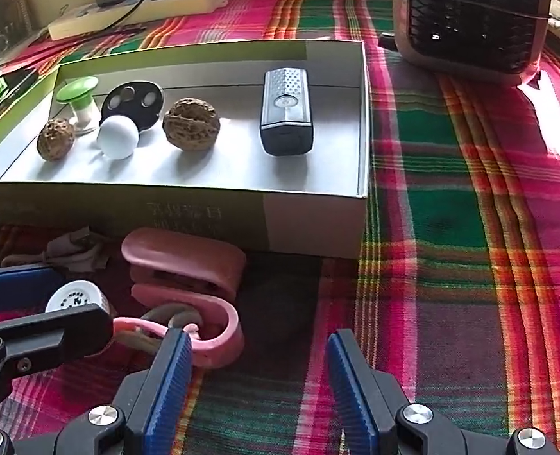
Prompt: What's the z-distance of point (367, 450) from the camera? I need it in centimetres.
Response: approx. 7.2 centimetres

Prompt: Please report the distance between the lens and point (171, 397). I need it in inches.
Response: approx. 3.5 inches

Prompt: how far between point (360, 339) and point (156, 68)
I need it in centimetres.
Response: approx. 23.4 centimetres

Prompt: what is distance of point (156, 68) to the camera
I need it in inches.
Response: approx. 10.4 inches

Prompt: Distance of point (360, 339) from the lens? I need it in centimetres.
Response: approx. 13.9 centimetres

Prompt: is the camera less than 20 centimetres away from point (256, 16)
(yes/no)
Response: no

